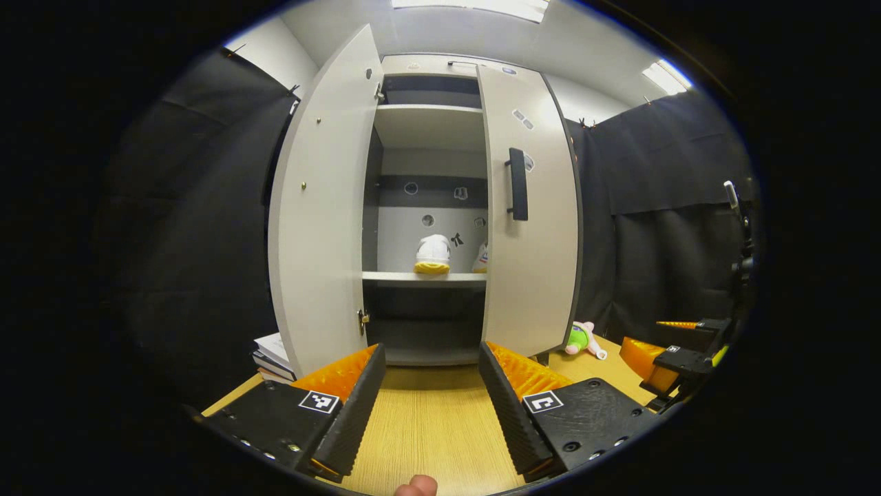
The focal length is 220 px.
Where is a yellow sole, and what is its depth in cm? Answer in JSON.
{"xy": [423, 267], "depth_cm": 38.6}
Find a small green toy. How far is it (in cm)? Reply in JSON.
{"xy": [582, 339], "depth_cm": 48.8}
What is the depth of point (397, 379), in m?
0.462
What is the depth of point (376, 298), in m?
0.620
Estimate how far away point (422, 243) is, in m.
0.409
